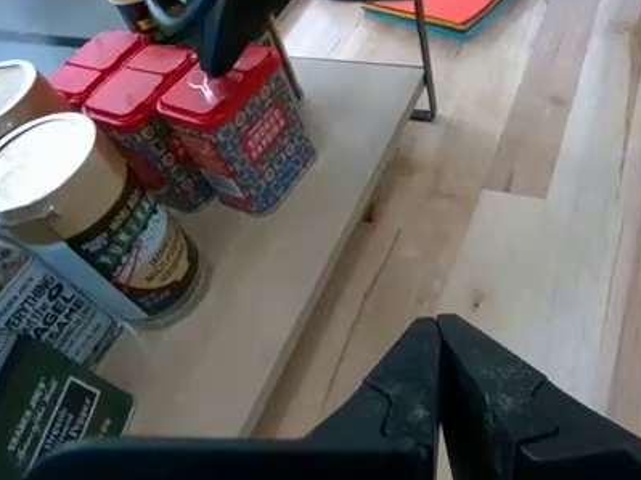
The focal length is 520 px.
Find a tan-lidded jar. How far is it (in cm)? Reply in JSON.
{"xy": [55, 187], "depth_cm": 20.8}
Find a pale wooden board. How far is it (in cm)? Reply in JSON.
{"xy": [198, 370], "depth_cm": 27.4}
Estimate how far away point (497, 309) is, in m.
0.310
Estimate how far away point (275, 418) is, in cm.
29.8
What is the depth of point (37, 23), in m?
2.628
